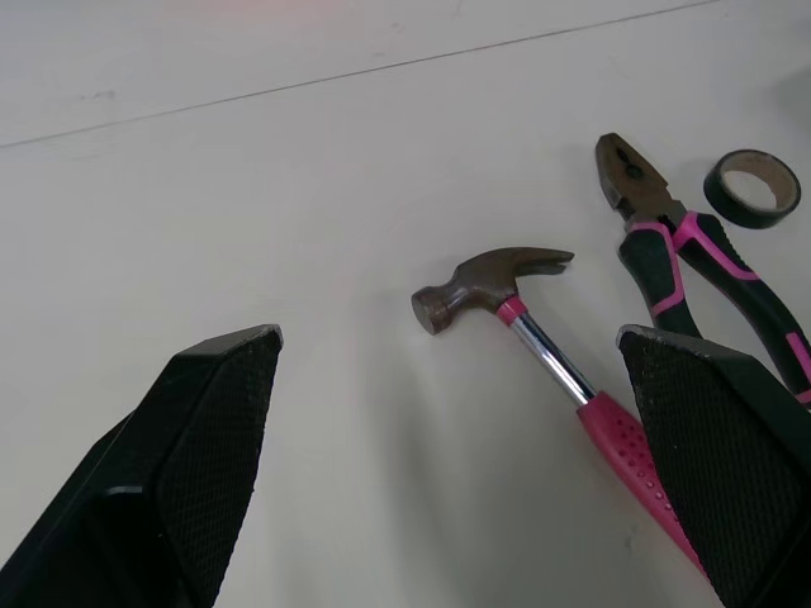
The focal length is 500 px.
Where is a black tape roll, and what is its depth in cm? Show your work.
Position in the image: (755, 164)
Edges: (721, 158), (782, 218)
Apparent size = √((782 − 721)² + (218 − 158)²) = 86 px
Actual size ≈ 4.0 cm
Distance from the camera = focal length × actual size / apparent size = 500 × 4.0 / 86 = 23.3 cm
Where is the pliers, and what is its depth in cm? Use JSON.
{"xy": [663, 231], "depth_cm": 22.2}
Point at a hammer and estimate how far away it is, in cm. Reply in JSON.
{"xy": [483, 281], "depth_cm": 20.9}
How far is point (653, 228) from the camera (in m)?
0.225
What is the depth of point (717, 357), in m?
0.073
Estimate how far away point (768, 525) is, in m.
0.060
